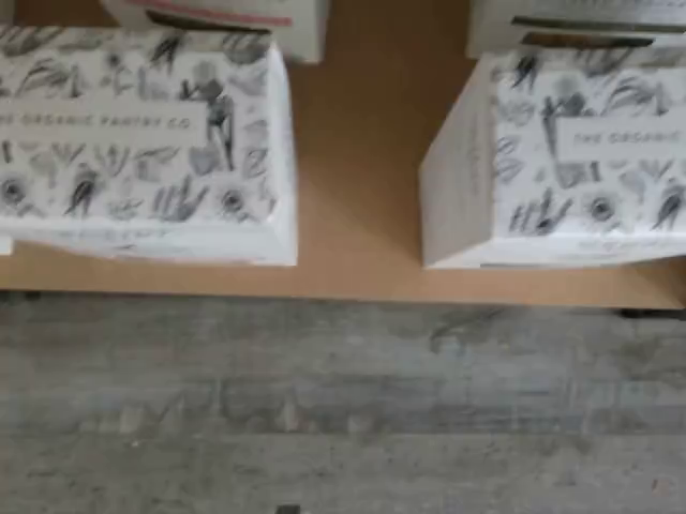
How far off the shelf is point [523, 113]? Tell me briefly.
Its height is 186 mm.
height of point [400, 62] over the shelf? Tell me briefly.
It's 0 mm up.
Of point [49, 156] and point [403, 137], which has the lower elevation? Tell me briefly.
It's point [403, 137].
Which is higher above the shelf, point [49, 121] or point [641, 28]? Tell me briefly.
Point [49, 121] is higher.
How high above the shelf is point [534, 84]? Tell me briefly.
It's 186 mm up.
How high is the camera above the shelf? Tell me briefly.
It's 397 mm up.
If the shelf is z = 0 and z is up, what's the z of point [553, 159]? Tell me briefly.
Its height is 186 mm.
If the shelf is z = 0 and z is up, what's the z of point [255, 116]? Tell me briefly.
It's 187 mm up.
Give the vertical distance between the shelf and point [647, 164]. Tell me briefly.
It's 186 mm up.
